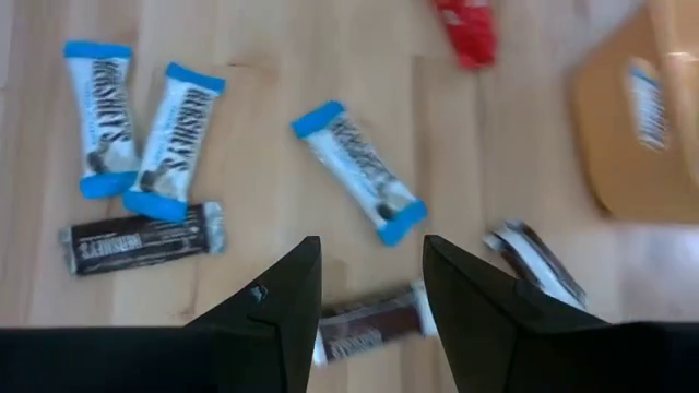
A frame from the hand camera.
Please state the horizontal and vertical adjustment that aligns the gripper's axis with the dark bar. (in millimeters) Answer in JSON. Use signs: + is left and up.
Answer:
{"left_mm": 0, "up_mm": -82}
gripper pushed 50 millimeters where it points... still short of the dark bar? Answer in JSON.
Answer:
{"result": true}
